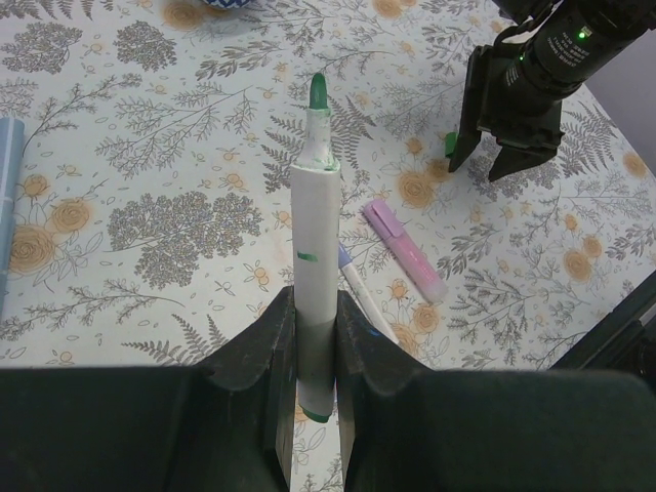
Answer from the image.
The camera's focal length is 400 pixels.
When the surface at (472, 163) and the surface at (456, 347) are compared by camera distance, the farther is the surface at (472, 163).
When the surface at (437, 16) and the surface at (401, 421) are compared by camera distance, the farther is the surface at (437, 16).
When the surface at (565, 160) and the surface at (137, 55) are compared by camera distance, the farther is the surface at (565, 160).
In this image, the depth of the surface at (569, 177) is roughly 516 mm.
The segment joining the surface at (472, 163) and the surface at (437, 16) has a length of 227 mm.
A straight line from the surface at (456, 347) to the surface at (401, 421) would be 382 mm long.
